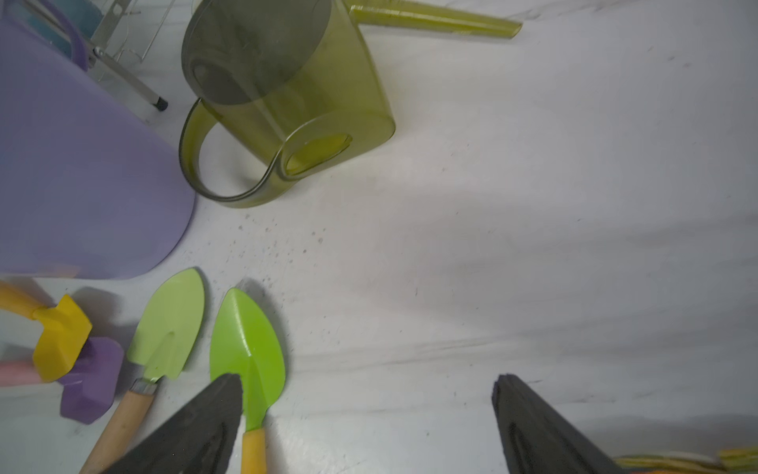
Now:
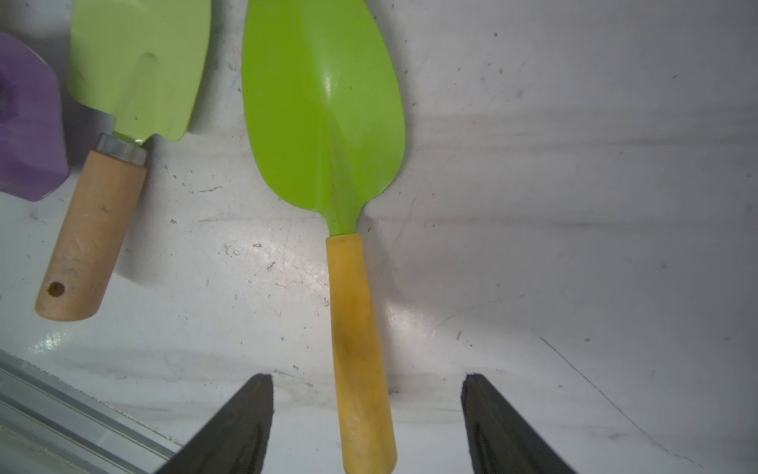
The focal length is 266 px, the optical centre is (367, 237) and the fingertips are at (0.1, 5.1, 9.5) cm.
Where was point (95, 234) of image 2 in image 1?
[115, 444]
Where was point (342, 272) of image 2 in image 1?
[245, 458]
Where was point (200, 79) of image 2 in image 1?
[193, 343]
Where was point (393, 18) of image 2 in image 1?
[281, 312]
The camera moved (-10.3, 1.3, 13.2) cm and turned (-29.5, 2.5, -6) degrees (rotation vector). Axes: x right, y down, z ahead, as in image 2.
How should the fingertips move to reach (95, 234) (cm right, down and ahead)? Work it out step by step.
Same point in image 1: (115, 444)
Lens distortion: small, but non-square pixels can throw off triangulation
Depth by eye ≈ 13.0 cm
Right of the camera = (x − centre x) × depth ÷ focal length = (95 − 367) × 13.0 ÷ 266 = -13.3 cm
Down from the camera = (y − centre y) × depth ÷ focal length = (234 − 237) × 13.0 ÷ 266 = -0.1 cm
Offset = (right, down, depth) − fingertips = (-13.3, -0.1, 13.0) − (0.1, 5.1, 9.5) = (-13.4, -5.2, 3.5) cm
Would the fingertips close on that exact spot? no
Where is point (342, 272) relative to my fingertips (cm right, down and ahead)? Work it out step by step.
Same point in image 1: (245, 458)
Lens distortion: small
With the camera's turn undone = (245, 458) rotated by (29.5, -2.5, 6) degrees = (247, 276)
Shift in x = 247 − 342 = -95 px
Pixels from centre = 247 − 367 = -120 px
Depth = (focal length × move right − pixels from centre × move ahead) ÷ shift = (266 × (-10.3) − (-120) × 13.2) ÷ (-95) = (-2739.8 − (-1584)) ÷ (-95) = -1155.8 ÷ (-95) = 12.2 cm
Right of the camera = (x − centre x) × depth ÷ focal length = (342 − 367) × 12.2 ÷ 266 = -1.1 cm
Down from the camera = (y − centre y) × depth ÷ focal length = (272 − 237) × 12.2 ÷ 266 = 1.6 cm
Offset = (right, down, depth) − fingertips = (-1.1, 1.6, 12.2) − (0.1, 5.1, 9.5) = (-1.2, -3.5, 2.7) cm
Would the fingertips close on that exact spot? no
